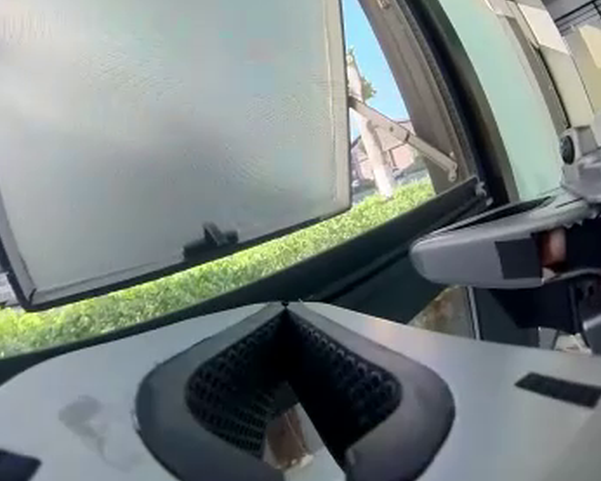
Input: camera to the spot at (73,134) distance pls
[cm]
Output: about 33.7 centimeters
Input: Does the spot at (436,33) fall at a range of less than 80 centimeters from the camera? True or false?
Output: true
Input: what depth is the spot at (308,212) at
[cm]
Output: about 69.3 centimeters
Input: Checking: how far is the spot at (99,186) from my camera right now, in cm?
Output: about 39.7 centimeters
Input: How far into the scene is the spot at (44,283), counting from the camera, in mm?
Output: about 389 millimeters
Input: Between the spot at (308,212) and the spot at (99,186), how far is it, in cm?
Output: about 48.8 centimeters
